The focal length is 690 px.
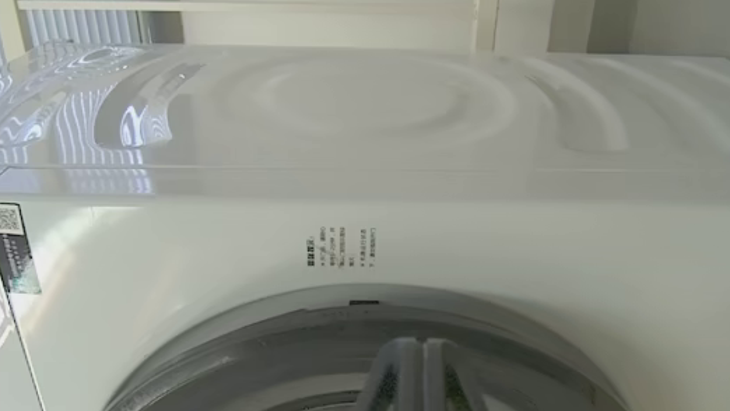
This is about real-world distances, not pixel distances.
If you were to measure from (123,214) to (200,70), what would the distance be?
263 millimetres

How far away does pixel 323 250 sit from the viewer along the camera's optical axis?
1.438ft

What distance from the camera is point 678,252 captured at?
16.95 inches

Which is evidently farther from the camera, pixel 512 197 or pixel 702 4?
pixel 702 4

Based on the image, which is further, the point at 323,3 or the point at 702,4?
the point at 323,3

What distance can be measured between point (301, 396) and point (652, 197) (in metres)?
0.27

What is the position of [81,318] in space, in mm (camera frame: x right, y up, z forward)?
(-189, -76, 464)

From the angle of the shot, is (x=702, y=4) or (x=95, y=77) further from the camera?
(x=702, y=4)

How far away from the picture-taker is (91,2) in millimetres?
1114

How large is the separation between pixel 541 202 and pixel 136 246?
0.26 m

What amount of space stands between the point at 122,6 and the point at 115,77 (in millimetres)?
534

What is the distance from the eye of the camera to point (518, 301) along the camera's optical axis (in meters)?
0.45

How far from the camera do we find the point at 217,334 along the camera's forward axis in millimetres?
451

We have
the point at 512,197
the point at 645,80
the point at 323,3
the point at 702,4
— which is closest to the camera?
the point at 512,197

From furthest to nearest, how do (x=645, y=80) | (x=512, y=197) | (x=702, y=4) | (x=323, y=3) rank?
(x=323, y=3), (x=702, y=4), (x=645, y=80), (x=512, y=197)

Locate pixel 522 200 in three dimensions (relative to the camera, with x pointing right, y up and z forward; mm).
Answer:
(99, 3, 422)

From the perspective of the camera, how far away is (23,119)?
55.3cm

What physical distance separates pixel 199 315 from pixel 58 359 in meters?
0.11

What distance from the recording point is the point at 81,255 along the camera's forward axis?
443mm

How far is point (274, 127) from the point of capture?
531 mm

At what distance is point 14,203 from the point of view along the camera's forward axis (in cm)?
43.3

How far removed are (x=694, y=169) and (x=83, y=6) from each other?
3.207 feet

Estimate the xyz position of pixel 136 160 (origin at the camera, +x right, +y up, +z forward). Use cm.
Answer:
(-15.6, 3.1, 48.0)
